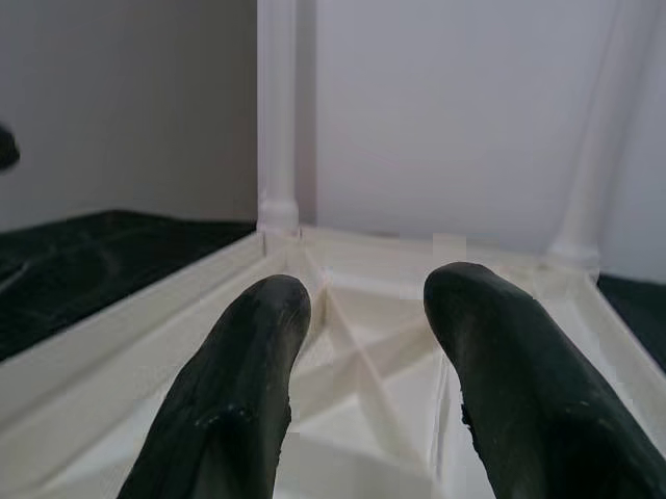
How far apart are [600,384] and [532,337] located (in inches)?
0.42

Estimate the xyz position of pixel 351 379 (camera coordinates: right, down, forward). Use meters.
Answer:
(0.010, 0.078, 0.243)

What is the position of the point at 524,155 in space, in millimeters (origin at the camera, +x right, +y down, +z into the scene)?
(184, -85, 406)

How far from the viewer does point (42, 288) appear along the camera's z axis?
0.371 meters

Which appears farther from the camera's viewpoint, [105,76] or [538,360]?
[105,76]

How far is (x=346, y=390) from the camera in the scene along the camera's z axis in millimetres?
237

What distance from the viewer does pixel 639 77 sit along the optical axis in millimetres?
356

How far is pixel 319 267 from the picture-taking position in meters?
0.409

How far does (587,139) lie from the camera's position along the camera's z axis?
38.2 cm

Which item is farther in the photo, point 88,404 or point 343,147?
point 343,147

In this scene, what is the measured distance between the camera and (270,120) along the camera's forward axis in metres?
0.463

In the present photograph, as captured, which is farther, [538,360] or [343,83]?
[343,83]

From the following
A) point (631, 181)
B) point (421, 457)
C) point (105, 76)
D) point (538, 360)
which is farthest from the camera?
point (105, 76)

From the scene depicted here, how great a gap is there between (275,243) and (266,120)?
0.137m

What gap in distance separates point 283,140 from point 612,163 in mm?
320

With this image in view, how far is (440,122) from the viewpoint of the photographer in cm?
43.5

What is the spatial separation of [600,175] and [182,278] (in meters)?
0.372

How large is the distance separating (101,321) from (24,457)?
8.7 cm

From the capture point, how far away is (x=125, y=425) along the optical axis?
0.204 m

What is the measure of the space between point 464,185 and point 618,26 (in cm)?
17.8

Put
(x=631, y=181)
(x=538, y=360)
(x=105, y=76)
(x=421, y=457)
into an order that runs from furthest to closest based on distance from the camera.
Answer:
(x=105, y=76)
(x=631, y=181)
(x=421, y=457)
(x=538, y=360)

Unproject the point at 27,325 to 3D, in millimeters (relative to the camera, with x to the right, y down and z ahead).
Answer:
(-215, 58, 297)

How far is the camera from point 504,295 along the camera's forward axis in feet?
0.249
